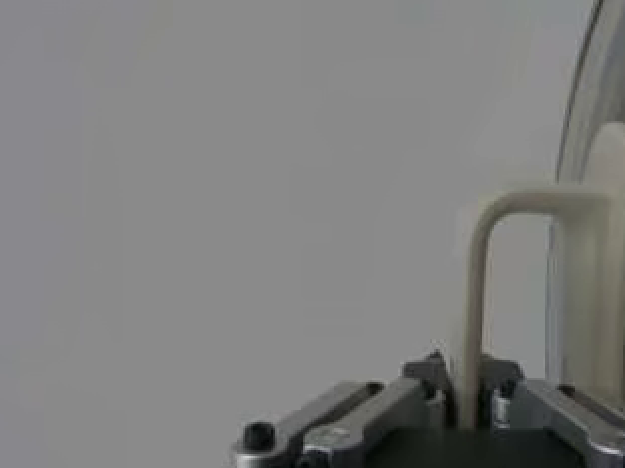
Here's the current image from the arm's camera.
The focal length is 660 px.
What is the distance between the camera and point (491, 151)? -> Around 48.6 centimeters
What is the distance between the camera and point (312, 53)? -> Around 49.1 centimeters
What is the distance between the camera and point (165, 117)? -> Around 51.5 centimeters
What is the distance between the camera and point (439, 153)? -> Around 49.2 centimeters
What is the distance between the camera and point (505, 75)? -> Around 47.2 centimeters
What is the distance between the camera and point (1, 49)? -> Around 51.8 centimeters
